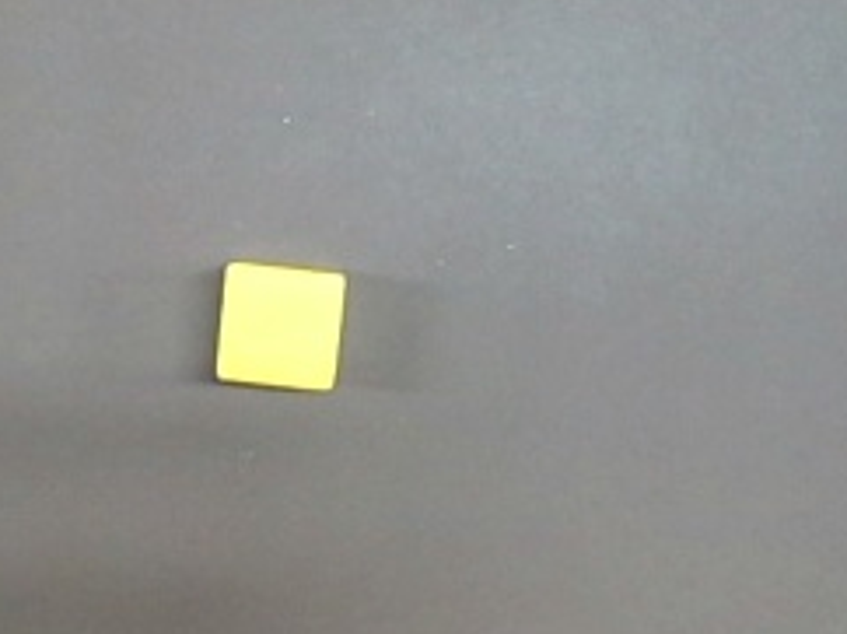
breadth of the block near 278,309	4.9 centimeters
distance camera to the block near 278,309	55.8 centimeters
